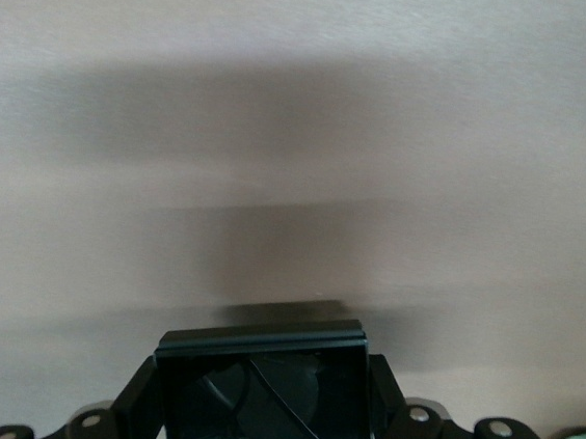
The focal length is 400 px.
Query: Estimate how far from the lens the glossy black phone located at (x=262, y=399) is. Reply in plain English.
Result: From where the picture was taken, the glossy black phone located at (x=262, y=399) is about 13.7 cm away.
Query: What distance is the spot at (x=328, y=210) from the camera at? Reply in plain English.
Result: The z-distance from the camera to the spot at (x=328, y=210) is 14.4 cm.
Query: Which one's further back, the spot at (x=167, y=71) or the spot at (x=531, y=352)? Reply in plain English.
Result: As for the spot at (x=167, y=71) and the spot at (x=531, y=352), the farther away is the spot at (x=531, y=352).
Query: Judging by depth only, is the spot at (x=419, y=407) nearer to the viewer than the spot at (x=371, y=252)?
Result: yes
